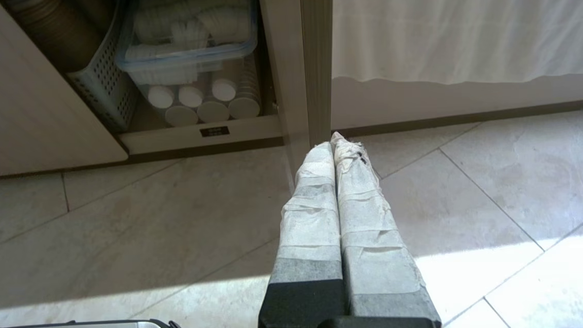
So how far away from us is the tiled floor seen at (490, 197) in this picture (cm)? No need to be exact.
78 centimeters
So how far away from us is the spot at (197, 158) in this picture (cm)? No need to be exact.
93 centimeters
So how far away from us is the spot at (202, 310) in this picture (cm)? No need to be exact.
69 centimeters
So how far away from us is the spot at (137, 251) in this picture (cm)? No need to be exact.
79 centimeters
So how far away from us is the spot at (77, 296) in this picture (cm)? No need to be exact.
74 centimeters
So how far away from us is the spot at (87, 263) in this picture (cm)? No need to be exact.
78 centimeters
